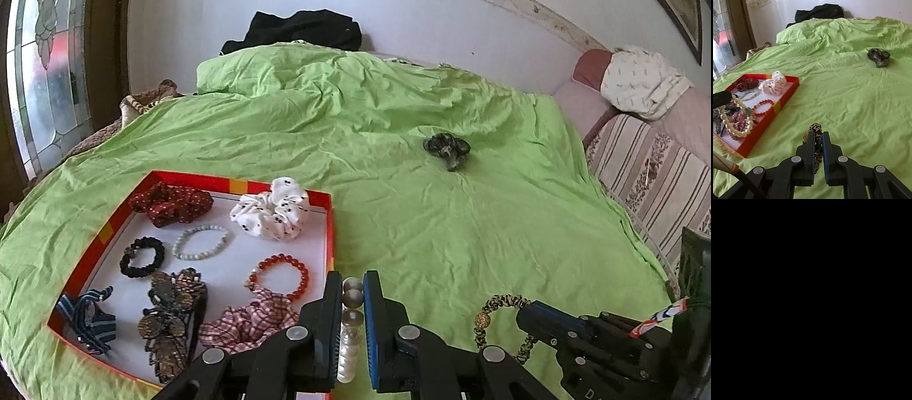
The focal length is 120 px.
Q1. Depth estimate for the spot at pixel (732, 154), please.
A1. 195 millimetres

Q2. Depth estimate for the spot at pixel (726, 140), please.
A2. 227 millimetres

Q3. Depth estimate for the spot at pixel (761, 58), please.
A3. 662 millimetres

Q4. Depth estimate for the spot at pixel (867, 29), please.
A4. 474 millimetres

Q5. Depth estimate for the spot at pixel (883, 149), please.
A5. 176 millimetres

